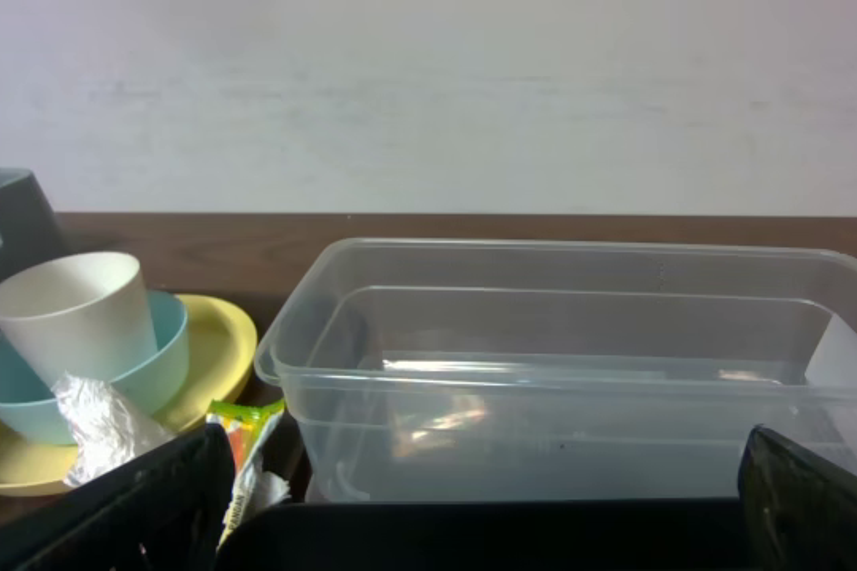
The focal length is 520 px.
- Which side would I find the yellow plate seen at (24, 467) on relative to my fingers, left or right?
[A] right
[B] left
- B
- In this picture, the white tissue seen at (115, 433) is left of the gripper or right?
[A] left
[B] right
- A
- Along the tool's pointing axis, how far past the tip is the white tissue seen at (115, 433)?
[A] 0.204 meters
[B] 0.121 meters
- B
- The yellow plate — how far ahead of the fingertips along the approach axis?
[A] 0.264 meters
[B] 0.477 meters
[C] 0.147 meters
[D] 0.081 meters
- C
